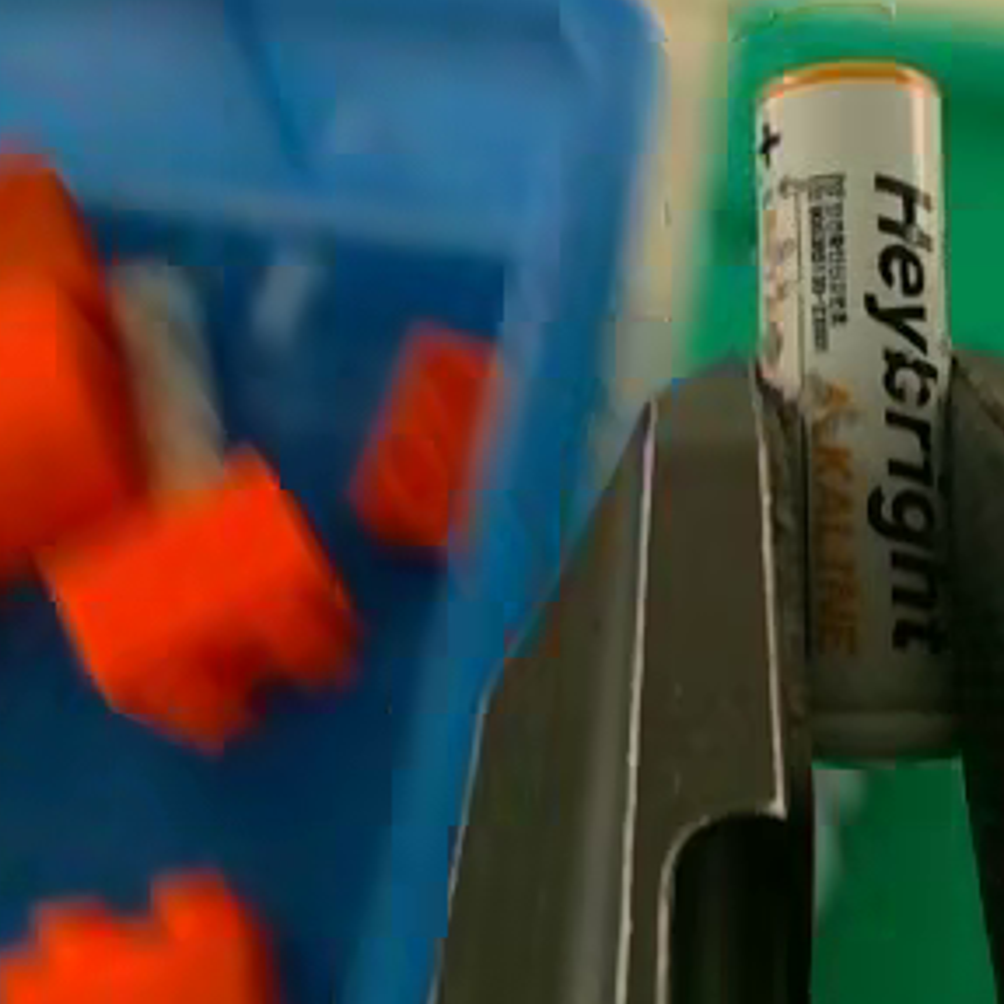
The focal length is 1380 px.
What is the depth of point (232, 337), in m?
0.212
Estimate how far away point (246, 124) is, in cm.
19.9
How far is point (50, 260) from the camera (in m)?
0.208
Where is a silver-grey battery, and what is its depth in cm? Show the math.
Location: (848, 400)
Endpoints: (850, 64), (862, 760)
Size in pixels = √((862 - 850)² + (760 - 64)²) = 696 px
Actual size ≈ 4.9 cm
Distance = focal length × actual size / size in pixels = 1380 × 4.9 / 696 = 9.7 cm
